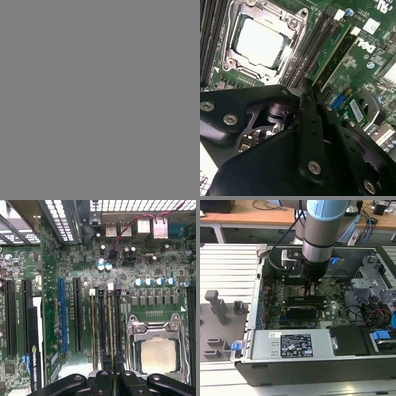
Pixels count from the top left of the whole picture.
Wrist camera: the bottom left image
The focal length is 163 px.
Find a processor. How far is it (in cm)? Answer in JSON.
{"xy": [160, 357], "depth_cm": 19.7}
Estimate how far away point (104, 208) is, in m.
0.163
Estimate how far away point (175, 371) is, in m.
0.199
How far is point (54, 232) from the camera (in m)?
0.165
